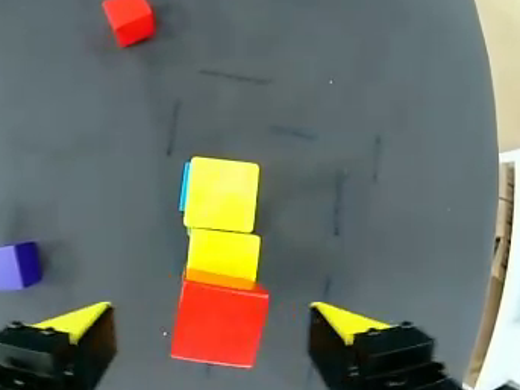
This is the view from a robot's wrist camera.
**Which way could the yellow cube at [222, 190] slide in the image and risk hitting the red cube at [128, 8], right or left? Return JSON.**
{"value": "left"}

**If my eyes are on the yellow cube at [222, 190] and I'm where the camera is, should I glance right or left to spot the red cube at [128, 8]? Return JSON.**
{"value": "left"}

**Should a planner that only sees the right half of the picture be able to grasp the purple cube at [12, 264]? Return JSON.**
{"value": "no"}

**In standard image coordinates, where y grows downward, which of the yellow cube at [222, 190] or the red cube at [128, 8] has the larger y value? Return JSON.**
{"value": "the yellow cube"}

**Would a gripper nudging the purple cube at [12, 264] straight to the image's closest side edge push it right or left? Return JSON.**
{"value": "left"}

